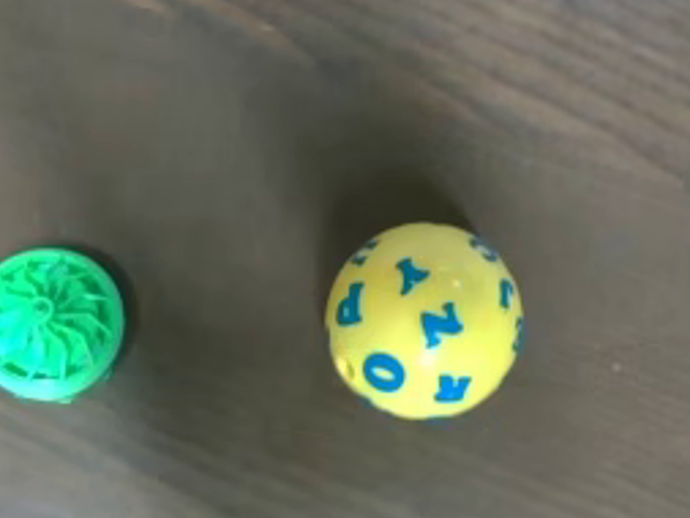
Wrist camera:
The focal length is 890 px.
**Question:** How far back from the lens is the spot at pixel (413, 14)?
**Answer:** about 382 millimetres

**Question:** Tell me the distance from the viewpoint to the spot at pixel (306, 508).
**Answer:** about 310 millimetres

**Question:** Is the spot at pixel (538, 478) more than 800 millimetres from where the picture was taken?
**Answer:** no

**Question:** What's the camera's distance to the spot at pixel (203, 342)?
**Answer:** about 321 millimetres

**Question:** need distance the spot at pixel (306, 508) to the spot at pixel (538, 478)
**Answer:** about 87 millimetres

